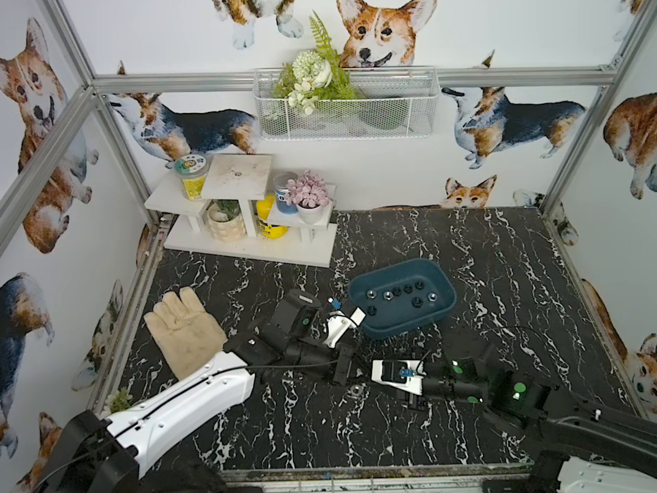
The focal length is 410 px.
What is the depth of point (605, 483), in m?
0.588
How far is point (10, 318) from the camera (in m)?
0.703
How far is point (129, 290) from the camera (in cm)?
112.7
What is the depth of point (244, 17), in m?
0.861
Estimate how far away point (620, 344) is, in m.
0.986
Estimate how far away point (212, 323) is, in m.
0.993
